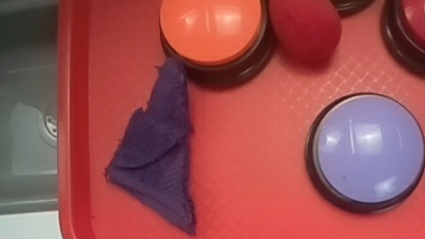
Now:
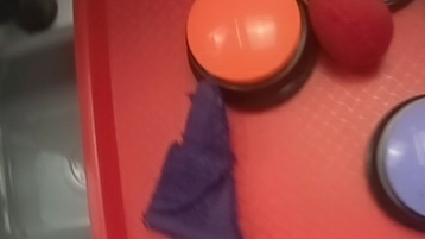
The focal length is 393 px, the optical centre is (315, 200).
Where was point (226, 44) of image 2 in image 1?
[194, 27]
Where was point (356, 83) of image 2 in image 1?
[307, 76]
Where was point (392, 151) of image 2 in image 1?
[330, 139]
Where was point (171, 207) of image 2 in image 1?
[130, 165]
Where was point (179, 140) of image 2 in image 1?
[144, 108]
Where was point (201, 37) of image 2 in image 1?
[173, 18]
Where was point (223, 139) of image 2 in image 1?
[183, 111]
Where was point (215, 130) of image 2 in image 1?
[176, 102]
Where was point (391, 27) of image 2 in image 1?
[339, 31]
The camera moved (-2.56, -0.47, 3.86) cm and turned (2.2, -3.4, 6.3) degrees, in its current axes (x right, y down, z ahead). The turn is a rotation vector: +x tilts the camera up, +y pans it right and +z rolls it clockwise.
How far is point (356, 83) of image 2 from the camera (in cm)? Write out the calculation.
In image 1: (307, 76)
Lens distortion: small
Corrected for the turn = (307, 76) rotated by (-2.2, 3.4, -6.3) degrees = (318, 93)
Parallax in x = 318 − 356 = -38 px
Pixels from centre = 318 − 315 = 3 px
Depth = (focal length × move right − pixels from centre × move ahead) / parallax = (393 × (-2.56) − 3 × 3.86) / (-38) = (-1006.08 − 11.58) / (-38) = -1017.66 / (-38) = 26.8 cm
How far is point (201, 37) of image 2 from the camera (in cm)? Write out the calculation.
In image 1: (173, 18)
Lens distortion: too large to triangulate
Depth by eye ≈ 24.1 cm
